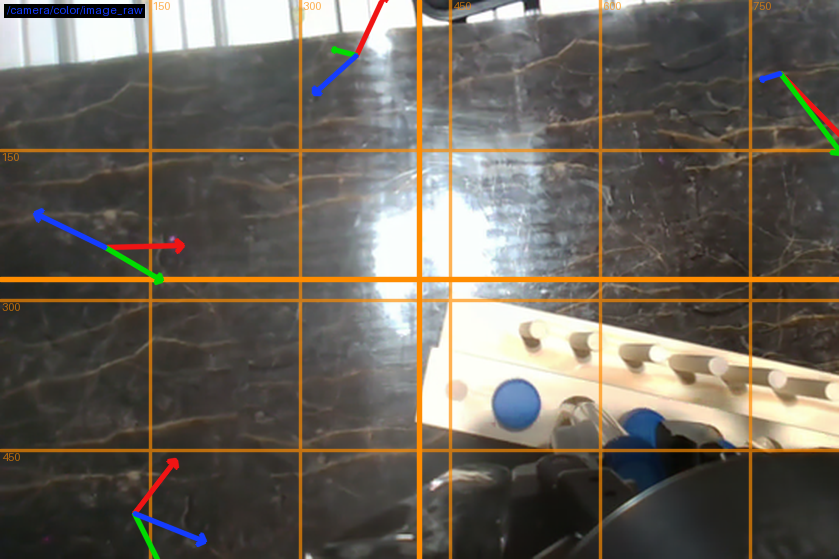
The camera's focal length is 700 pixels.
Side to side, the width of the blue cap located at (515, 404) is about 0.8 inches.
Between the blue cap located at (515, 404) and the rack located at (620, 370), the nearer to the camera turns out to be the blue cap.
